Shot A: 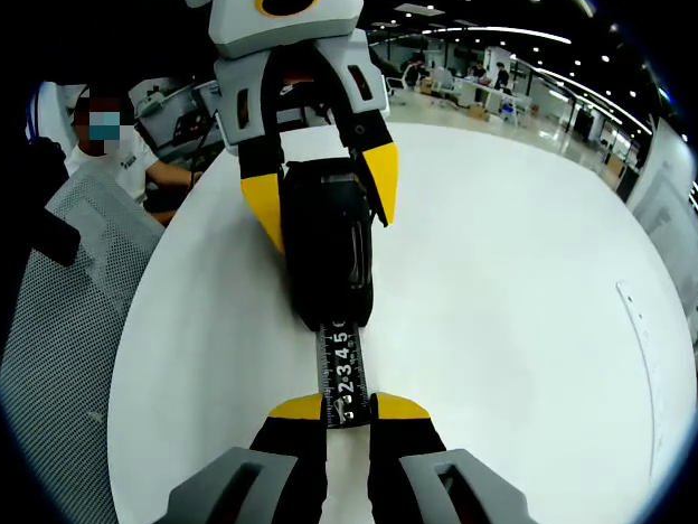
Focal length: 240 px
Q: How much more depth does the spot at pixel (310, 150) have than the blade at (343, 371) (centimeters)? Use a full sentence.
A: The camera's distance to the spot at pixel (310, 150) is greater than its distance to the blade at (343, 371) by 26.0 centimetres.
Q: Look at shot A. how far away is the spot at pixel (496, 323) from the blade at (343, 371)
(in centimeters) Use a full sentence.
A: Taking depth into account, the blade at (343, 371) and the spot at pixel (496, 323) are 11.0 centimetres apart.
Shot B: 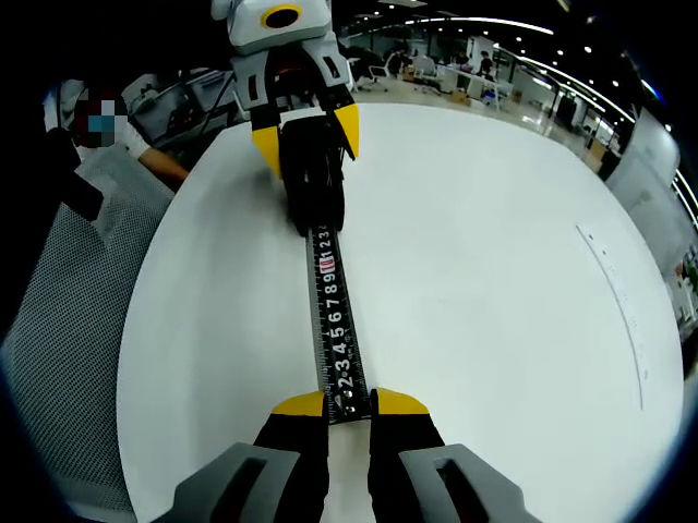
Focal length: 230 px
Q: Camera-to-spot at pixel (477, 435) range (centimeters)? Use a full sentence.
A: The distance between the lens and the spot at pixel (477, 435) is 10.3 centimetres.
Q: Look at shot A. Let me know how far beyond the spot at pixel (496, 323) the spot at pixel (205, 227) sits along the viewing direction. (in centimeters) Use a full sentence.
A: The camera's distance to the spot at pixel (205, 227) is greater than its distance to the spot at pixel (496, 323) by 7.8 centimetres.
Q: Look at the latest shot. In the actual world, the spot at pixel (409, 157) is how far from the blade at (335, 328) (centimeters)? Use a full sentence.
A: As the crow flies, the spot at pixel (409, 157) to the blade at (335, 328) is 22.3 centimetres.
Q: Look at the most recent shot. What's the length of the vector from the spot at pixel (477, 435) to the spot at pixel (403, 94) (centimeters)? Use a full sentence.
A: Measured point to point, the spot at pixel (477, 435) and the spot at pixel (403, 94) are 401.6 centimetres apart.
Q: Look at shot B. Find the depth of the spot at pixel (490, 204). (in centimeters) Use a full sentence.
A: From where the picture was taken, the spot at pixel (490, 204) is about 20.4 centimetres away.
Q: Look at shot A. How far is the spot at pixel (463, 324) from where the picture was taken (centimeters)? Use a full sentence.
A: The spot at pixel (463, 324) has a depth from the camera of 13.9 centimetres.
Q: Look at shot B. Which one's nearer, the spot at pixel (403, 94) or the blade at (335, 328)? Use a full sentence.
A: Between the spot at pixel (403, 94) and the blade at (335, 328), the lens is nearest to the blade at (335, 328).
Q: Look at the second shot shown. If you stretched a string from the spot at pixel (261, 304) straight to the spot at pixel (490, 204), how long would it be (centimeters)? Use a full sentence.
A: The spot at pixel (261, 304) and the spot at pixel (490, 204) are 23.7 centimetres apart.
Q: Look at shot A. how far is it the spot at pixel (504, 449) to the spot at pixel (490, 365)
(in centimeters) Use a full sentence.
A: Between the spot at pixel (504, 449) and the spot at pixel (490, 365), the distance is 5.9 centimetres.
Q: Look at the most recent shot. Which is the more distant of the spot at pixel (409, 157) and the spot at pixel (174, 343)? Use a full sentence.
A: Of the spot at pixel (409, 157) and the spot at pixel (174, 343), the one farther from the camera is the spot at pixel (409, 157).
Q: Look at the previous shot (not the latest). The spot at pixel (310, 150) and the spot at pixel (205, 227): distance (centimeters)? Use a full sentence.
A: Between the spot at pixel (310, 150) and the spot at pixel (205, 227), the distance is 23.6 centimetres.
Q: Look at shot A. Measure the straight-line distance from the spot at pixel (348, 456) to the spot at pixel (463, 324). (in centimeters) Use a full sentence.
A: distance from the spot at pixel (348, 456) to the spot at pixel (463, 324) is roughly 10.8 centimetres
